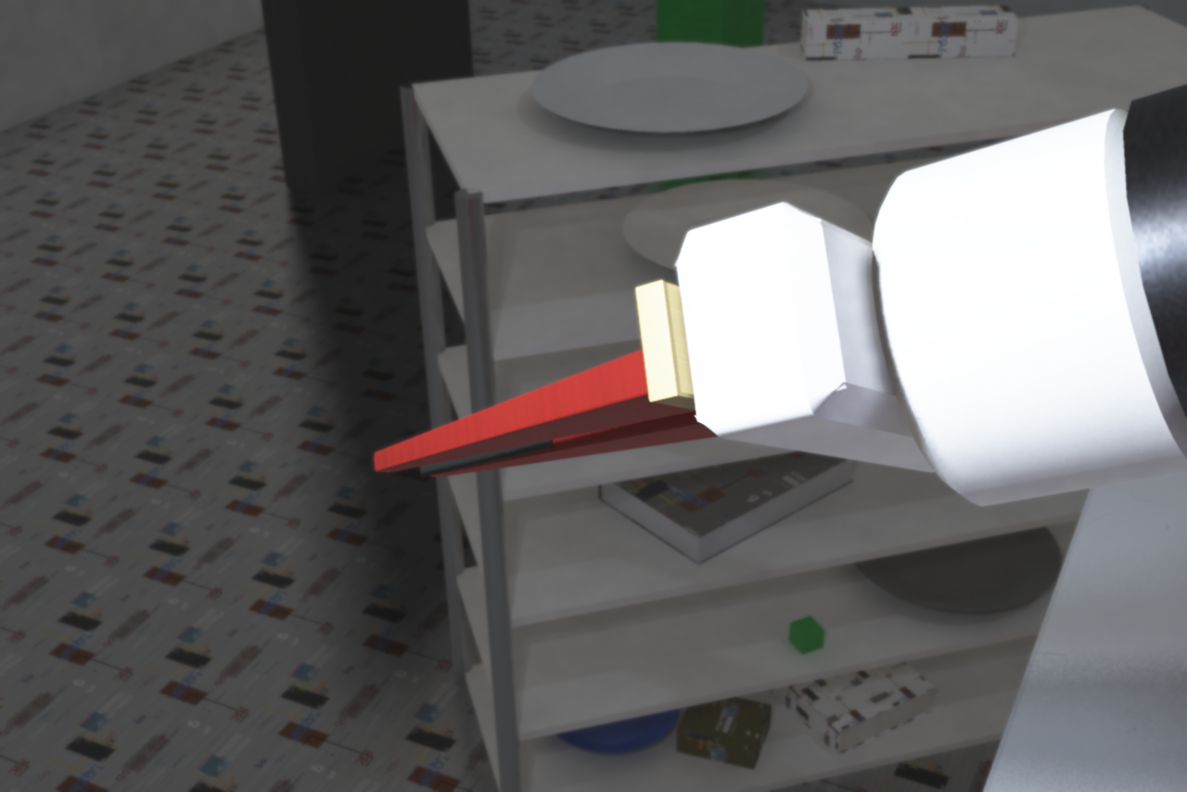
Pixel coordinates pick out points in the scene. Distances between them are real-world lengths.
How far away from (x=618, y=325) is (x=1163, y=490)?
2.117 ft

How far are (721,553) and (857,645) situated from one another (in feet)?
0.636

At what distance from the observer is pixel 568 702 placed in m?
1.417

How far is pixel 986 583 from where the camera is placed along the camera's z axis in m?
1.551

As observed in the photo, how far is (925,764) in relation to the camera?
60.37 inches

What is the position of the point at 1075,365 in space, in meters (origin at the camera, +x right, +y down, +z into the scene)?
(0.072, -0.004, 0.224)

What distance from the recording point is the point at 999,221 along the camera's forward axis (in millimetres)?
231

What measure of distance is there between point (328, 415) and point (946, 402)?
1.983 metres

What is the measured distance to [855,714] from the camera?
153.9 cm

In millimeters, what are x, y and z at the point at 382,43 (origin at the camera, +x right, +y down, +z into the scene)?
(-418, -699, 2972)

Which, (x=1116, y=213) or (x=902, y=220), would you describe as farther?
(x=902, y=220)

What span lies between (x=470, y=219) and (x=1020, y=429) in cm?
90.1

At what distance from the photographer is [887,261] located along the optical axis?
0.787 feet

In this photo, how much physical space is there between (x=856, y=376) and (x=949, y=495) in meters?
1.275

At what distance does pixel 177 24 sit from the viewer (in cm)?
362.0

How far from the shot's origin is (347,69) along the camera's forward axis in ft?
9.454

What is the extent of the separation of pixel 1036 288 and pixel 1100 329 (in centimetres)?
1.1

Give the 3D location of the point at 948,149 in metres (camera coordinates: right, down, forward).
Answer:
(0.712, -0.494, 3.011)

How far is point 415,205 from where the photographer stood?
1380 millimetres
